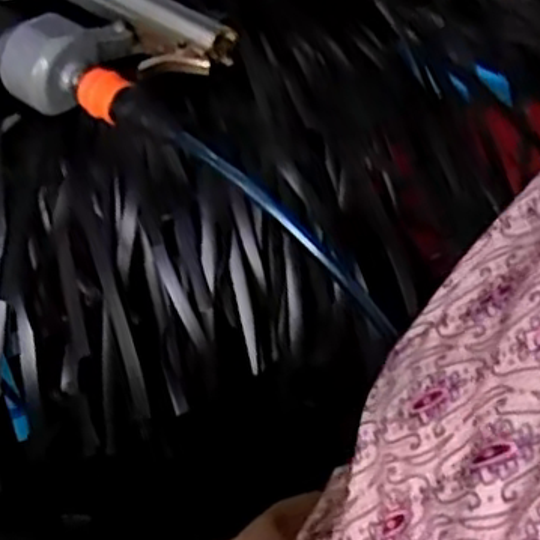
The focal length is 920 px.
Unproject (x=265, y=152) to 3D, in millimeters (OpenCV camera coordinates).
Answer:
(-3, -69, 540)

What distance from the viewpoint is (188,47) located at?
0.561 meters

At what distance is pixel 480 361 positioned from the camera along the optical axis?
9.58 inches

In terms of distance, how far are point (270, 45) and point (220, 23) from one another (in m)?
0.052

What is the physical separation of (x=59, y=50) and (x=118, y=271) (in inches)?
5.42

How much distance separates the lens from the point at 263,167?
0.529 metres

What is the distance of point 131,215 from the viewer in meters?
0.543

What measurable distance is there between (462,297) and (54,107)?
0.336m

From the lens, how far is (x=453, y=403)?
0.242 m

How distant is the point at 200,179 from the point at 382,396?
11.80 inches

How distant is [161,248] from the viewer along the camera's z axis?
0.538m

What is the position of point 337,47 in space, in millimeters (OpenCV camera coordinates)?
(45, -153, 634)

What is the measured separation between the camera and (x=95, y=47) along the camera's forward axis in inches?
21.66

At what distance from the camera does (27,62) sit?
1.671ft

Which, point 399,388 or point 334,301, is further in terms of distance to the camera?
point 334,301

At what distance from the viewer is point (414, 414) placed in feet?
0.832

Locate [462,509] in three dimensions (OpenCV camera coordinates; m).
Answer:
(0.044, 0.055, 0.218)

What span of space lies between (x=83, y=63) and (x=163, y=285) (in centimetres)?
14.0

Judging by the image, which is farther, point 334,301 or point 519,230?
point 334,301
